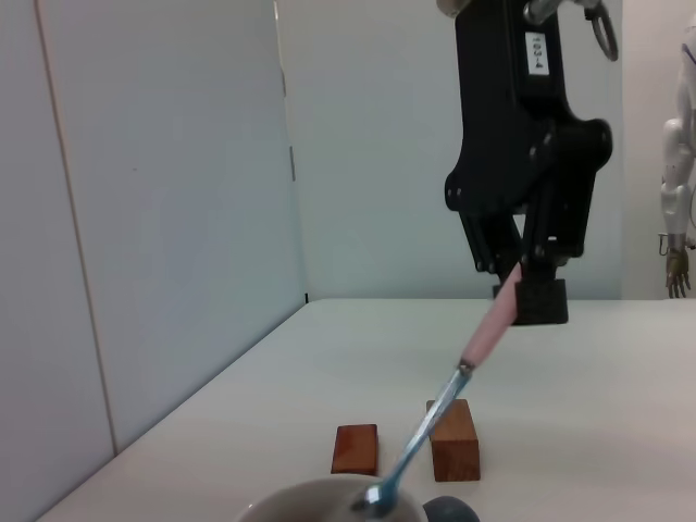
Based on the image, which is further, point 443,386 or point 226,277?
point 226,277

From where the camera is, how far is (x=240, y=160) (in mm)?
712

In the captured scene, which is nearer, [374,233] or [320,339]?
[320,339]

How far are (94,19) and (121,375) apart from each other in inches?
10.65

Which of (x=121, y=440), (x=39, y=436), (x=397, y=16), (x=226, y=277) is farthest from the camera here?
(x=397, y=16)

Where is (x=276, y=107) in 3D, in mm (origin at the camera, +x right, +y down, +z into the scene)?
(-77, -190, 802)

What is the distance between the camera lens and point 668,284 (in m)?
2.156

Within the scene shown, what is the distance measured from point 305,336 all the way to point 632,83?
6.306 feet

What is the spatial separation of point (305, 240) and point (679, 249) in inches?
65.09

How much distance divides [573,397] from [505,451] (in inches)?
3.99

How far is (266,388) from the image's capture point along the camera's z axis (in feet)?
2.001

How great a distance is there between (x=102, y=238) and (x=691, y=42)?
5.304 feet

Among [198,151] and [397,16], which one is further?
[397,16]

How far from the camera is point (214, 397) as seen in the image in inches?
23.71

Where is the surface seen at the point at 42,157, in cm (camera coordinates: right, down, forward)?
(-19.9, -7.2, 44.7)

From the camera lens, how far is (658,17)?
2.165 metres

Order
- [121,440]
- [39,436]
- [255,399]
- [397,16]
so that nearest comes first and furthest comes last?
1. [39,436]
2. [121,440]
3. [255,399]
4. [397,16]

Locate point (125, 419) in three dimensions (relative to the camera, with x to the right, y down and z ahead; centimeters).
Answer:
(-16.8, 12.2, 52.2)

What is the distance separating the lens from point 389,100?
793 millimetres

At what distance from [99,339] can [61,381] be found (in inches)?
1.82

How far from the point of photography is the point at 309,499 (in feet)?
0.889

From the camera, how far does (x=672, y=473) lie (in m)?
0.415

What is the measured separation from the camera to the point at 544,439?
18.54 inches
